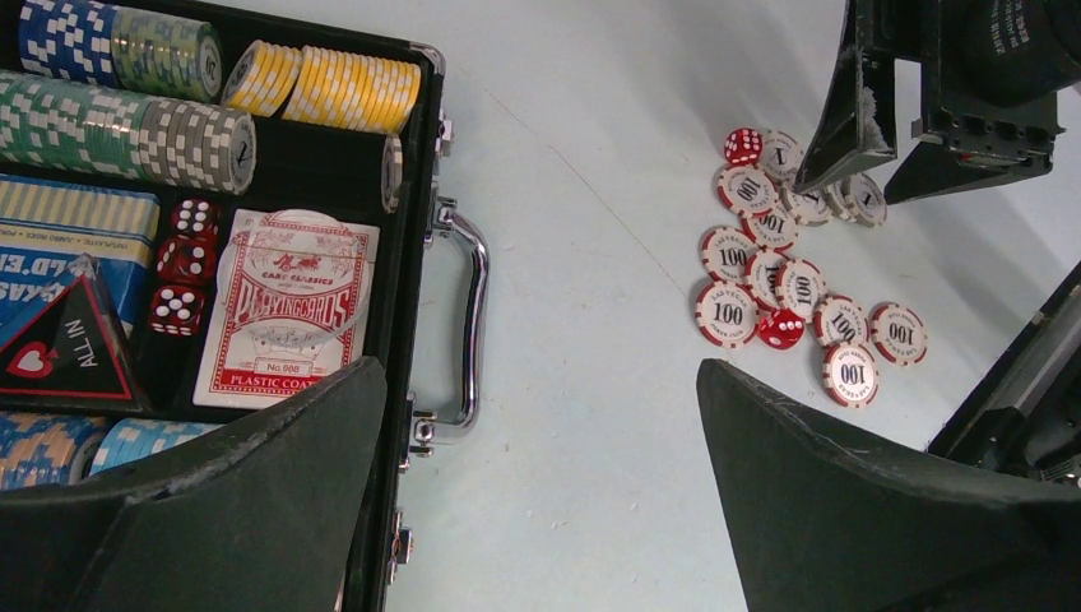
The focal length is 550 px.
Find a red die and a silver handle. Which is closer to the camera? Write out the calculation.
Red die: pixel (177, 302), depth ~ 23.2 cm
Silver handle: pixel (440, 427), depth ~ 25.5 cm
Comparison: 23.2 < 25.5
Answer: red die
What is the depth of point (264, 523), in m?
0.09
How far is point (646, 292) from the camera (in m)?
0.32
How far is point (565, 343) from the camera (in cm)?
29.6
